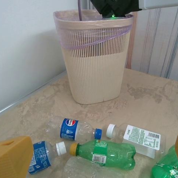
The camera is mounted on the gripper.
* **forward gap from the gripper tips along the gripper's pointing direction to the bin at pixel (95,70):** 380 mm
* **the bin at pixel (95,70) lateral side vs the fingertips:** left
